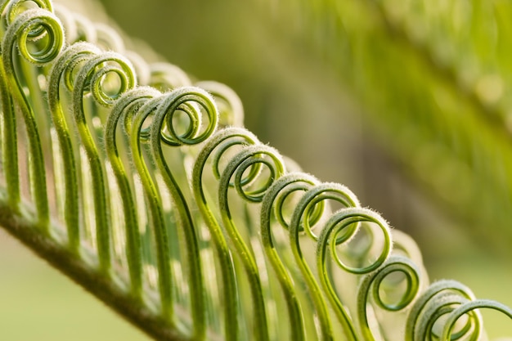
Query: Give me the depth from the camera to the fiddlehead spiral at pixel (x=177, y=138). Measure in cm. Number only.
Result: 24.9
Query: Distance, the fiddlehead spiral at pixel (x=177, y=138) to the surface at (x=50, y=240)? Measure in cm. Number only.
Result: 4.2
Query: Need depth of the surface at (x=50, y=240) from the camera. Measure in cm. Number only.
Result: 26.5
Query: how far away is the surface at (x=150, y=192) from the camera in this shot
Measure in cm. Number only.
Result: 25.5
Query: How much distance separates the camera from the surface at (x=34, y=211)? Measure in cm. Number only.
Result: 26.8
